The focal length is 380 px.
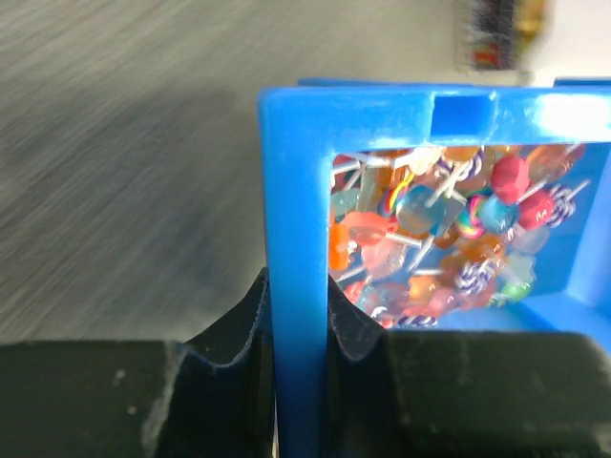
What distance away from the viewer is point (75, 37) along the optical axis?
0.12 meters

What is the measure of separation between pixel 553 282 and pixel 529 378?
255 mm

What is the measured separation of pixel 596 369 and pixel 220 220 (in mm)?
167

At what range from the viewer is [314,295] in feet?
0.28

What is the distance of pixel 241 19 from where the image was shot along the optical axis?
16.9 centimetres

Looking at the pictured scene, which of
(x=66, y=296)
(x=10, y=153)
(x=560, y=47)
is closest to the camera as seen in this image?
(x=10, y=153)

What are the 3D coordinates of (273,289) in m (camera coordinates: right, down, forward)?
(-0.007, 0.013, 0.083)

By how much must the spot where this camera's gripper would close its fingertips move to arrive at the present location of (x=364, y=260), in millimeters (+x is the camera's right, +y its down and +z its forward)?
(33, -3, 45)

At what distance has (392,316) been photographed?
0.717ft

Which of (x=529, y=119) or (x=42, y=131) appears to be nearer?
(x=529, y=119)

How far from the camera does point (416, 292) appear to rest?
0.716ft

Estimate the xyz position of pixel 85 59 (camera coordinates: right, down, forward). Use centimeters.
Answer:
(-7.4, -5.7, 12.4)

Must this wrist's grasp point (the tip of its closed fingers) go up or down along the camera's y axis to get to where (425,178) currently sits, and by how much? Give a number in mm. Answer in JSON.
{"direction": "up", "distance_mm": 44}

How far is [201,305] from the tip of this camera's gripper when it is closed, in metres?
0.06

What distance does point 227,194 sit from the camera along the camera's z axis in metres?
0.18

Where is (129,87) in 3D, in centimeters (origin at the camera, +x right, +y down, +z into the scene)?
(-6.5, -5.3, 13.7)

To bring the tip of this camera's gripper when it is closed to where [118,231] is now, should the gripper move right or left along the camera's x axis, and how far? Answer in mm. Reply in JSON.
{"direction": "left", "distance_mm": 70}

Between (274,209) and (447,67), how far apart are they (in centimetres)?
36.3

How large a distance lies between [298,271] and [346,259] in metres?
0.10

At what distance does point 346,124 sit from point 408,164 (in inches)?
4.39

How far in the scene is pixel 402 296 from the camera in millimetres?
217

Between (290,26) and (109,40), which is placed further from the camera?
(290,26)

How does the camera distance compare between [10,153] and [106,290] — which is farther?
[106,290]

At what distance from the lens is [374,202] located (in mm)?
182

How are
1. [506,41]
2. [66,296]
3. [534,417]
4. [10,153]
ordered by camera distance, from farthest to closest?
[506,41] → [66,296] → [10,153] → [534,417]

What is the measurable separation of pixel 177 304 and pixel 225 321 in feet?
0.31

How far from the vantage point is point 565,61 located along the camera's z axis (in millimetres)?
702
